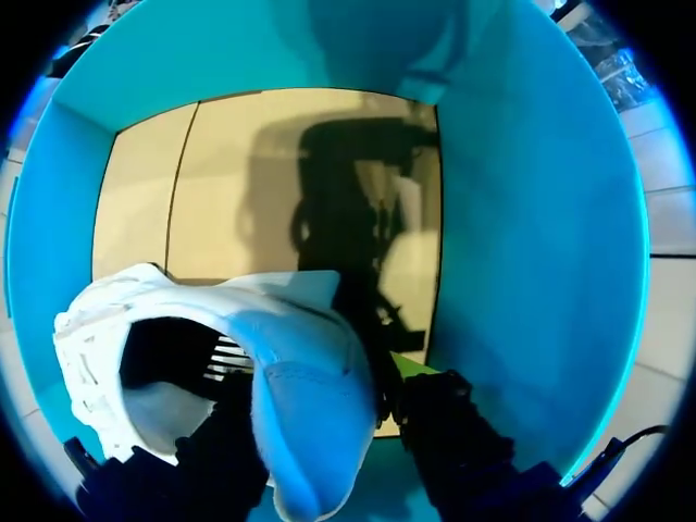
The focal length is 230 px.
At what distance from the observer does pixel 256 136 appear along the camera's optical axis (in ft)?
0.478

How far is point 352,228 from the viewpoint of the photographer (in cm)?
15.0

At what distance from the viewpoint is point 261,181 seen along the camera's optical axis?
147mm

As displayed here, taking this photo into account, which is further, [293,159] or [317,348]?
[293,159]

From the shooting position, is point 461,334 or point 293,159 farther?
point 293,159

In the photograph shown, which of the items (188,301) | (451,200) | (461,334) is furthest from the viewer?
(451,200)

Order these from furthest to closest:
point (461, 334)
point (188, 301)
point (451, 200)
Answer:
point (451, 200)
point (461, 334)
point (188, 301)

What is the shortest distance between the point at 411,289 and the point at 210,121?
21.4 centimetres

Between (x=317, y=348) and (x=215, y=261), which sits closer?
(x=317, y=348)

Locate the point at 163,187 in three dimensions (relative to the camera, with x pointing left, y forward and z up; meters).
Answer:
(0.156, 0.142, 0.067)

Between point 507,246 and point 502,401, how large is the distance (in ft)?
0.227

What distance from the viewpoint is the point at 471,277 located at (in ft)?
0.371

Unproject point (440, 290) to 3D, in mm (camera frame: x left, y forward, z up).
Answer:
(-66, 150, -17)

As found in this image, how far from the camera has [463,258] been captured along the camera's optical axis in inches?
4.84

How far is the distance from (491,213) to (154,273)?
0.724 ft

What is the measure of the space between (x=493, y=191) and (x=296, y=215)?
0.392 feet

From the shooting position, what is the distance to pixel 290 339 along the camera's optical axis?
0.203ft

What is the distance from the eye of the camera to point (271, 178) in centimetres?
14.7

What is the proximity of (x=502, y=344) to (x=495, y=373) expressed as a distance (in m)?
0.015

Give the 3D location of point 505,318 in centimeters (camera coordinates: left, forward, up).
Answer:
(-7.0, 8.1, -2.3)

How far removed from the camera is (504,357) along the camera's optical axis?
7.7 centimetres

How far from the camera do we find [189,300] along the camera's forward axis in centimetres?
6.3
